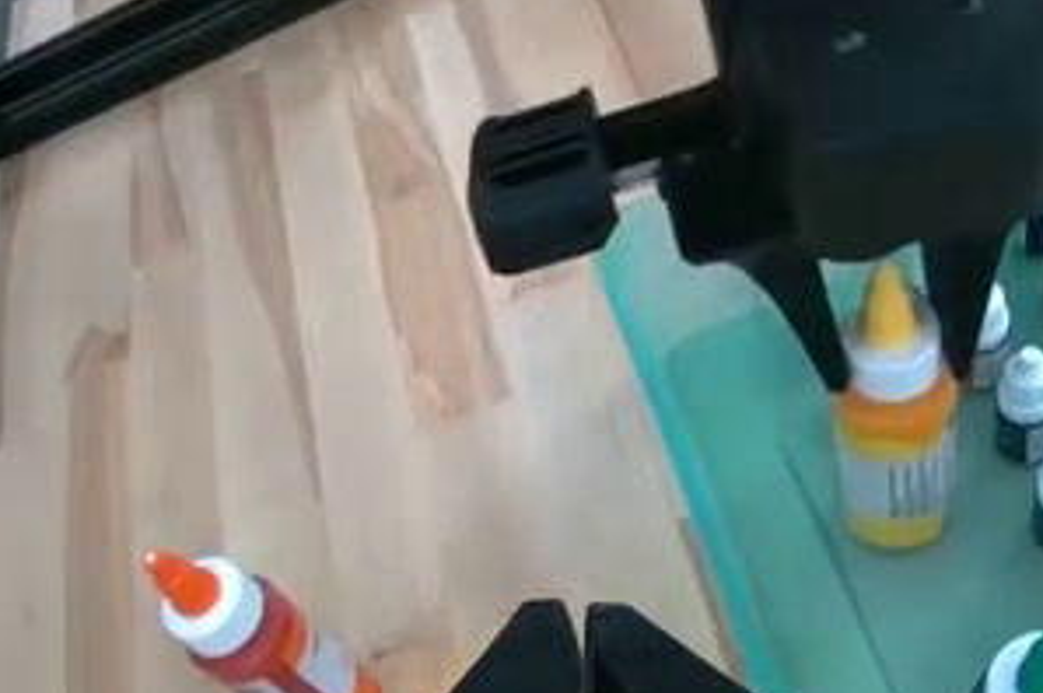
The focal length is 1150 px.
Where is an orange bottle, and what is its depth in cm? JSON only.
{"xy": [232, 617], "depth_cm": 33.6}
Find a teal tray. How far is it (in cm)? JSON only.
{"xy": [862, 628], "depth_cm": 36.5}
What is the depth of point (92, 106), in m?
0.693
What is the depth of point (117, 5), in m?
0.714
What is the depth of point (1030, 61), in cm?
18.6
